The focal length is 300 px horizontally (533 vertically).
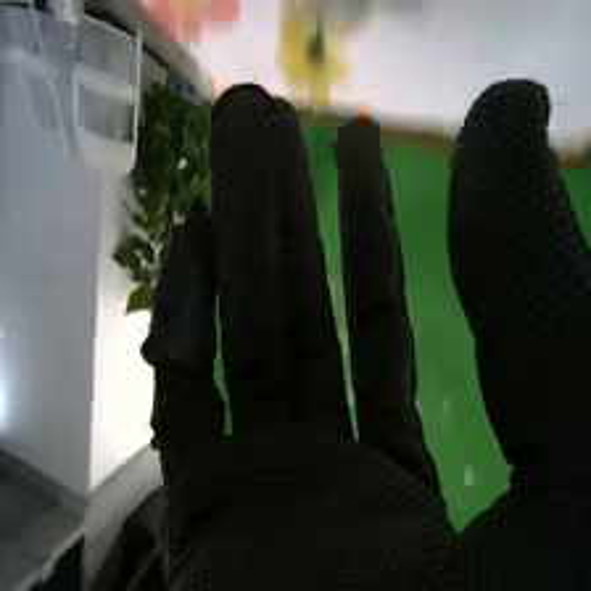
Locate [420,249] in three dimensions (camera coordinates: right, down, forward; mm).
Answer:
(459, -93, 1115)

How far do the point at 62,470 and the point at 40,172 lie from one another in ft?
4.688

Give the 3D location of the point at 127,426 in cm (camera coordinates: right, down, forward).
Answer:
(-167.7, 73.6, 291.5)

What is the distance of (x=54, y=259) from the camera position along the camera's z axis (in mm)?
2449

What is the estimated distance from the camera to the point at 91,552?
104.06 inches

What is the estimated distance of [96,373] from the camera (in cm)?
248.3

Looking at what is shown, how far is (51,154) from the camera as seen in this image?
7.904 feet

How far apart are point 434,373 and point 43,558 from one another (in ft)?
9.636

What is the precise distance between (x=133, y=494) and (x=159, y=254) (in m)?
1.525

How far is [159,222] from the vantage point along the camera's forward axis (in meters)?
2.616

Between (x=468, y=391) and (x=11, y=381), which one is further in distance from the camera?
(x=11, y=381)

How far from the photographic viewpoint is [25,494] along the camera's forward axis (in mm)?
2629

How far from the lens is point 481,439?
1091 mm

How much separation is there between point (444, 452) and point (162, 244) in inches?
94.44

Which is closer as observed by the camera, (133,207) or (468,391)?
(468,391)

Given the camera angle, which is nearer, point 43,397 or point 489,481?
point 489,481

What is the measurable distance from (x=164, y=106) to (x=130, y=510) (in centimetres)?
230.4

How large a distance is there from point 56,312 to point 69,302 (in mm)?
140

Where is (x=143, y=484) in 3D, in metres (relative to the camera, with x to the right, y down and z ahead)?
(-1.682, 1.169, 3.222)

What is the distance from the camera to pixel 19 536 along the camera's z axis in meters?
2.384

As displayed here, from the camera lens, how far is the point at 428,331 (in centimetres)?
112.0
